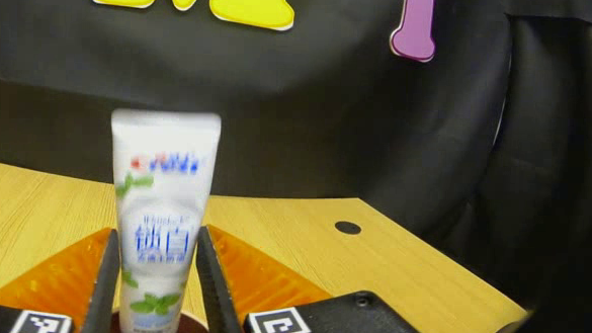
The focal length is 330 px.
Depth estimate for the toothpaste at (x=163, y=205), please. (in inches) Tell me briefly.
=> The camera is 4.5 inches from the toothpaste at (x=163, y=205).
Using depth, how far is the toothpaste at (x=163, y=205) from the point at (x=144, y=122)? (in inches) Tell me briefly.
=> Around 1.5 inches.
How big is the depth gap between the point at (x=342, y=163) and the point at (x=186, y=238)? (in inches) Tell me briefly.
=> The gap is 20.8 inches.
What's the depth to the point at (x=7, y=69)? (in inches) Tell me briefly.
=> 12.4 inches.
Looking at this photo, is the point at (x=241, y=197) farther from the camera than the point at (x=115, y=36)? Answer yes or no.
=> Yes.
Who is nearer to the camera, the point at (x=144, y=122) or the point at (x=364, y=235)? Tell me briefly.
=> Going with the point at (x=144, y=122).
